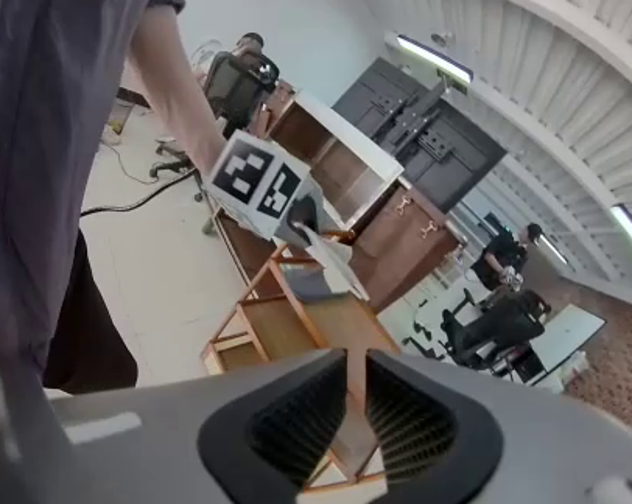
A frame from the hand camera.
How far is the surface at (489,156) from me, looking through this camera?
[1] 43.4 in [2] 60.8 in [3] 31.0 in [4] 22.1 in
[1]
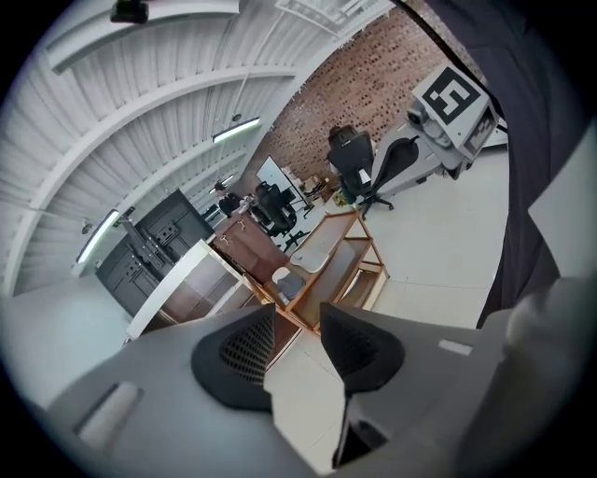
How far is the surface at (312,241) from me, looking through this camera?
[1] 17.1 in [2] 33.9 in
[2]
